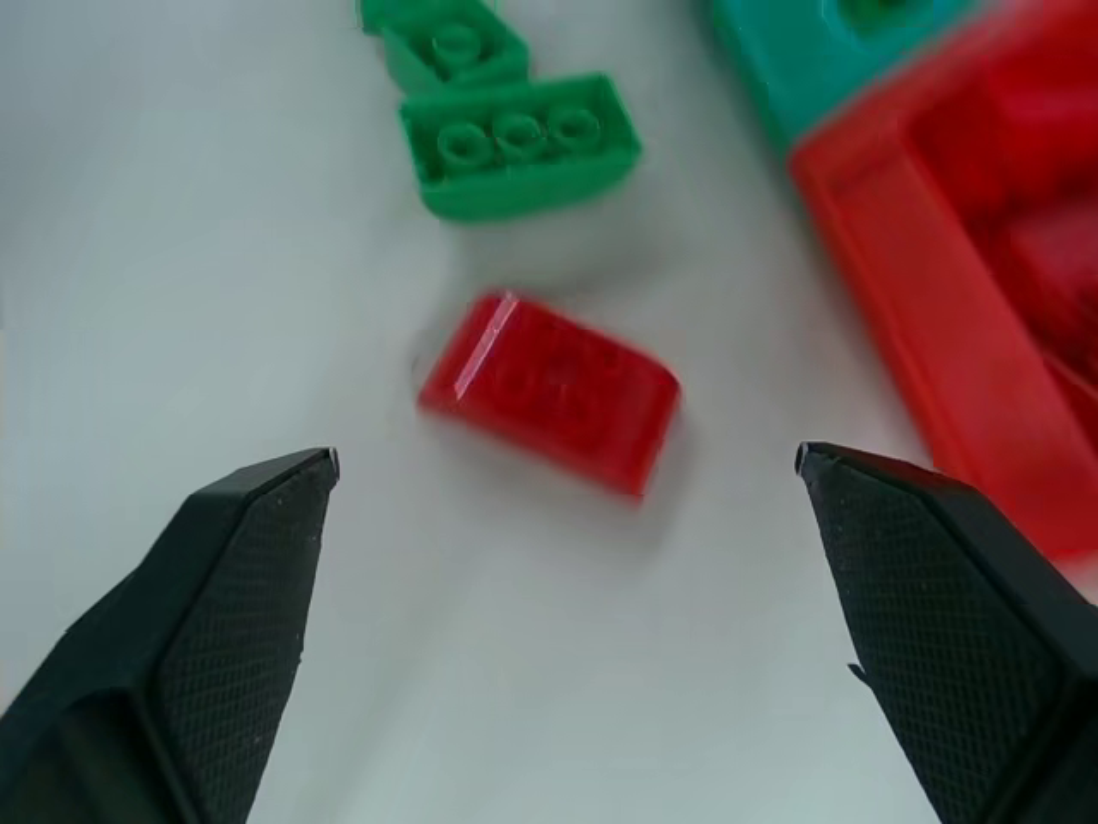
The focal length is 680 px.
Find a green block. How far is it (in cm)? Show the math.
Pixel: (501, 153)
Edges: (415, 164), (634, 133)
Size in the image = √((634 - 415)² + (164 - 133)²) = 221 px
True size ≈ 6.1 cm
Distance from the camera = focal length · true size / size in the image = 680 · 6.1 / 221 = 18.8 cm
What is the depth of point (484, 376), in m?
0.166
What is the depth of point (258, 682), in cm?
7.4
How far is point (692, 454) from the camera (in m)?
0.177
